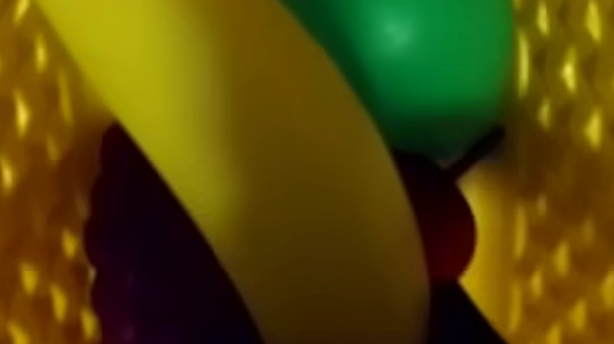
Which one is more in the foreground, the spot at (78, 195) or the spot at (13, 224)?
the spot at (13, 224)
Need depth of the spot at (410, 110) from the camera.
15.9 centimeters
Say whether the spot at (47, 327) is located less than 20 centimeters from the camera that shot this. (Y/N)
Y
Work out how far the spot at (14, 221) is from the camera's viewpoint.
16.0 centimeters
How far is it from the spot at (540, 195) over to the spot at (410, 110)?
6.6 centimeters
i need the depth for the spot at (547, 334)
20.3 centimeters
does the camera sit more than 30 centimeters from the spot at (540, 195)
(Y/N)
N
